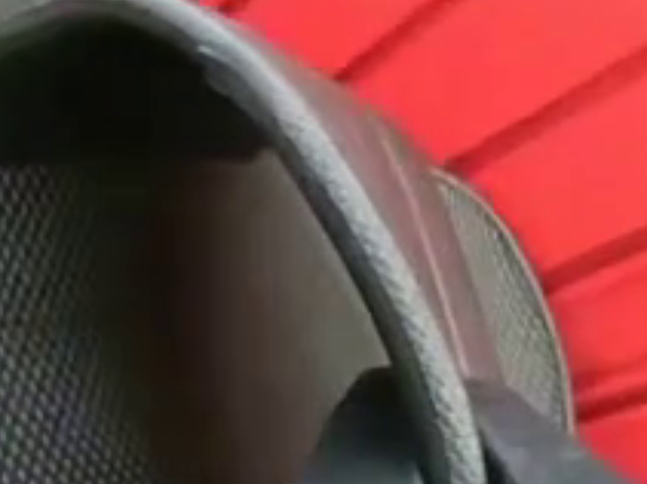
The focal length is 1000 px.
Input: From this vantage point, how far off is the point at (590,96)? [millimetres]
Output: The point at (590,96) sits about 184 mm away.
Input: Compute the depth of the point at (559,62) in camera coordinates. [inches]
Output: Approximately 7.3 in.
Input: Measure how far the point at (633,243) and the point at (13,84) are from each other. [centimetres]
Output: I get 12.0 cm.
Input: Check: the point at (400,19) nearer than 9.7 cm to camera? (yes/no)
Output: No.
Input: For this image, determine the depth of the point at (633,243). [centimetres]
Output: I'd say 19.0 cm.
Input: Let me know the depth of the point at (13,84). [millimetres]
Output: I'd estimate 125 mm.
